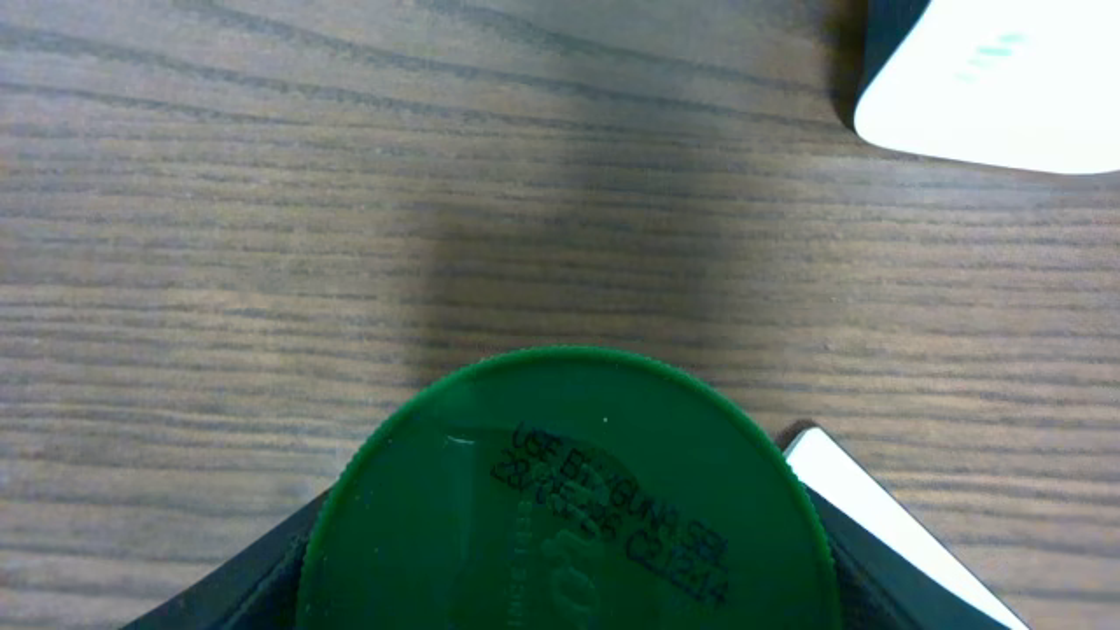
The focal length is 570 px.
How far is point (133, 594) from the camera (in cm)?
13.8
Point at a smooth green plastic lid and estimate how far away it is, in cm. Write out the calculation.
Pixel: (569, 496)
Endpoints: (335, 488), (800, 488)
Span in the image = 800 - 335 = 465 px
True span ≈ 5.7 cm
Distance = focal length * true span / span in the image = 570 * 5.7 / 465 = 7.0 cm
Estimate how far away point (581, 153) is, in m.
0.16
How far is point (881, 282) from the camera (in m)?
0.16
